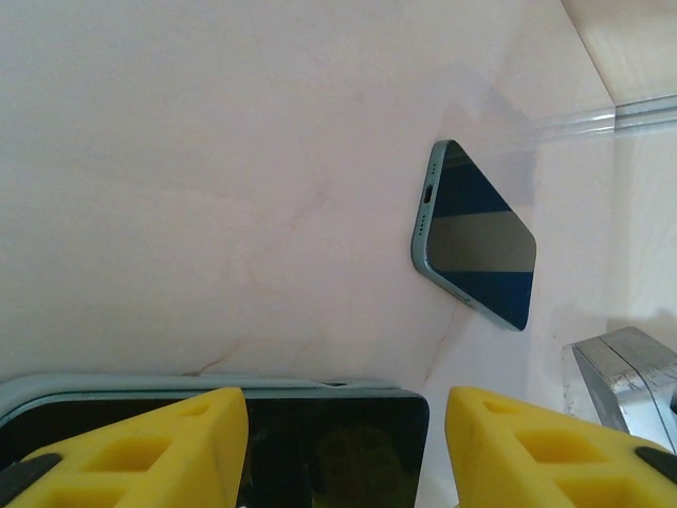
The screen located at 317,423 or the point at 526,356, farther from camera? point at 526,356
Please determine how far apart the point at 474,168 and the screen located at 317,423 are. (in inches) Number only. 6
depth of the point at 377,302
(in inches) Number only. 7
How much distance separates the camera from the point at 621,215? (in inches) Number only. 25
Of the two, the point at 474,168 and the point at 197,354, which one is farther back? point at 474,168
